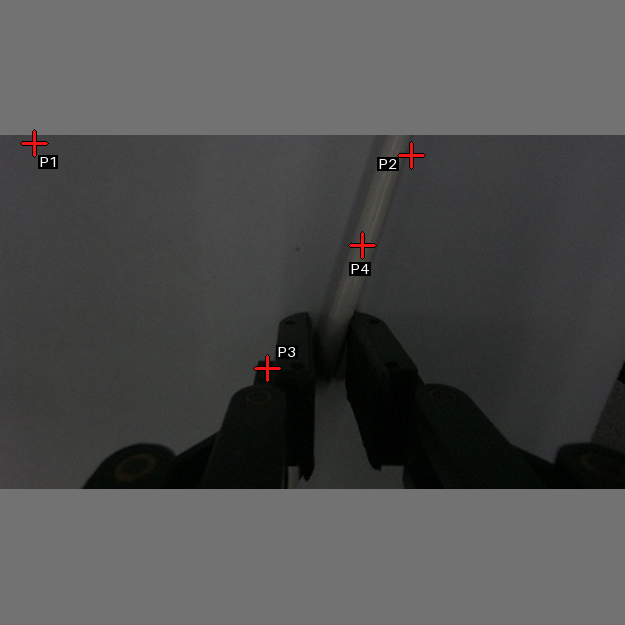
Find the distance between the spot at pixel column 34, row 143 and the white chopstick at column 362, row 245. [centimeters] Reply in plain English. Straight-line distance, the spot at pixel column 34, row 143 to the white chopstick at column 362, row 245: 9.0 cm.
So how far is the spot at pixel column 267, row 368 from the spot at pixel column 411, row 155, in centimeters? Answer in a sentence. The actual distance between the spot at pixel column 267, row 368 and the spot at pixel column 411, row 155 is close to 6.6 cm.
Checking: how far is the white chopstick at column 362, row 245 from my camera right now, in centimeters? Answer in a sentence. Measured from the camera, the white chopstick at column 362, row 245 is 9.9 cm away.
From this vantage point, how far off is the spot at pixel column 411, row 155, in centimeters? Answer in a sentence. The camera sees the spot at pixel column 411, row 155 at a depth of 9.3 cm.
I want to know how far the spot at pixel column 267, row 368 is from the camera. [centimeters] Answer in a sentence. The depth of the spot at pixel column 267, row 368 is 8.5 cm.
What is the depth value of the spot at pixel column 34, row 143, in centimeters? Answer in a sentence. In camera coordinates, the spot at pixel column 34, row 143 has a depth of 8.8 cm.
